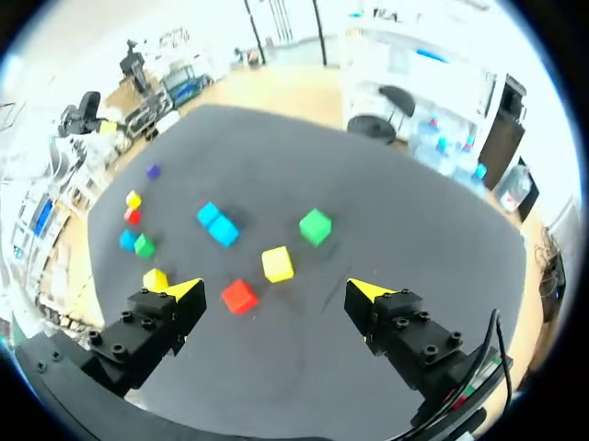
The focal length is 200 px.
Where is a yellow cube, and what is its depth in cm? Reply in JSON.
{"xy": [277, 264], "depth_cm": 23.0}
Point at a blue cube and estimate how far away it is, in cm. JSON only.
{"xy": [222, 230], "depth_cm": 27.6}
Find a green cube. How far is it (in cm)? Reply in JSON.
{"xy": [316, 224], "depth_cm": 25.1}
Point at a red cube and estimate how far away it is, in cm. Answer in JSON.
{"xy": [237, 296], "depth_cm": 21.7}
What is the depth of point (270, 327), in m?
0.21
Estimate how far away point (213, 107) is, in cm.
62.6
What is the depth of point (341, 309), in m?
0.21
